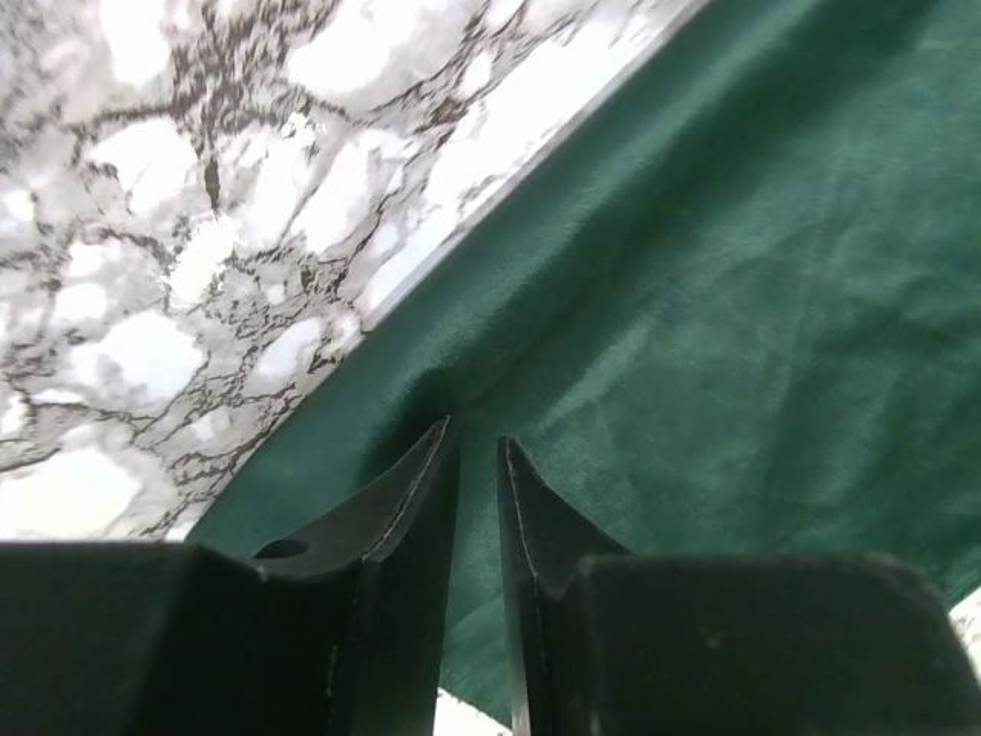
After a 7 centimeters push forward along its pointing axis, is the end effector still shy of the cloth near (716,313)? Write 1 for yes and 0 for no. 0
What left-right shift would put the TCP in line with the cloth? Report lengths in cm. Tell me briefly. Something like 6.7 centimeters to the right.
